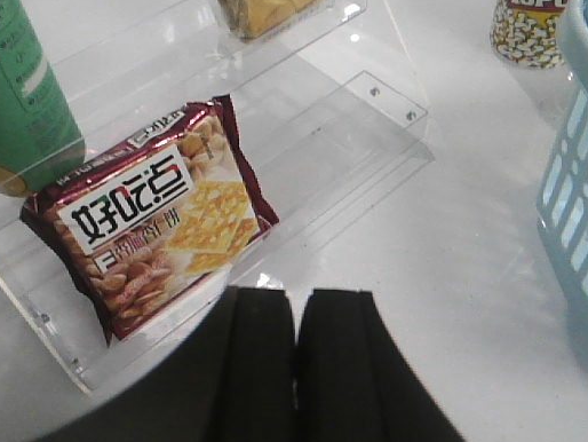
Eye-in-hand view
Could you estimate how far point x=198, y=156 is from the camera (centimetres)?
around 36.6cm

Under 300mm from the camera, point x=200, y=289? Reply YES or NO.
NO

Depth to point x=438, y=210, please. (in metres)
around 0.468m

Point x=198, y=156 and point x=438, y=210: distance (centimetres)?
around 21.2cm

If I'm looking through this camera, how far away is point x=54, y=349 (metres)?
around 0.364m

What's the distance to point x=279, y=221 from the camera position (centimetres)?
around 46.5cm

